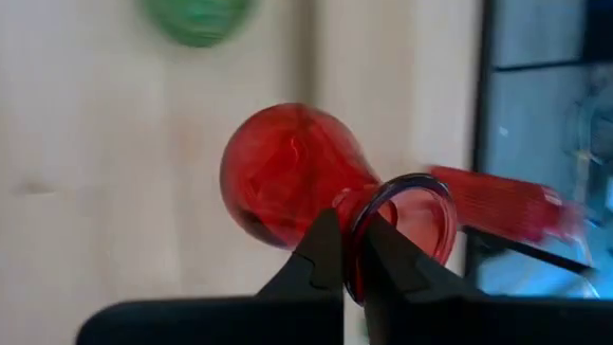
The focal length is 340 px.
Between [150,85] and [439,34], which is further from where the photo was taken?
[439,34]

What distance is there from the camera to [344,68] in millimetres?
292

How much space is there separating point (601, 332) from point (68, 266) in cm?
30.2

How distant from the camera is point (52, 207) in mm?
242

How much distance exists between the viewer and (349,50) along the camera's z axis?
11.49 inches

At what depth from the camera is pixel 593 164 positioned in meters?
2.427

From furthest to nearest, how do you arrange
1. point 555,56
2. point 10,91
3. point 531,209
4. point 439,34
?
point 555,56 → point 439,34 → point 531,209 → point 10,91

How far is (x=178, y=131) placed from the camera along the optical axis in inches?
10.84

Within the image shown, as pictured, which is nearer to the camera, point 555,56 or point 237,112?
point 237,112

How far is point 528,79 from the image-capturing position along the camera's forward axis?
1.932 meters

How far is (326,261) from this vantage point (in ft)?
0.231

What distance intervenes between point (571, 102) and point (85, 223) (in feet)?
9.094

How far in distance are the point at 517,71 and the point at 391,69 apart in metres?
1.948

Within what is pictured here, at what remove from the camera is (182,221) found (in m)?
0.287

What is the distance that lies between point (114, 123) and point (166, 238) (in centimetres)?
9.9

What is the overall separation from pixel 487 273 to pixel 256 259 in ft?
1.193

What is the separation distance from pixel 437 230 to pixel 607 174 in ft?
10.787

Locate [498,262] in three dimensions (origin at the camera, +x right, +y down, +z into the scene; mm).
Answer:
(281, 132, 492)

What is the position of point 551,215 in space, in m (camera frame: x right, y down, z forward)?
(0.201, 0.035, 0.275)

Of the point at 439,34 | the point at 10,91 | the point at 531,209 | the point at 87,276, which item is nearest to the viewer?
the point at 10,91

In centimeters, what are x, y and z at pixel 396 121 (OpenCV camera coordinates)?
(8.8, -5.0, 33.0)

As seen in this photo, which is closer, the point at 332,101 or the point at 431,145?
the point at 332,101

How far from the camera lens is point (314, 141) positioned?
0.469 ft
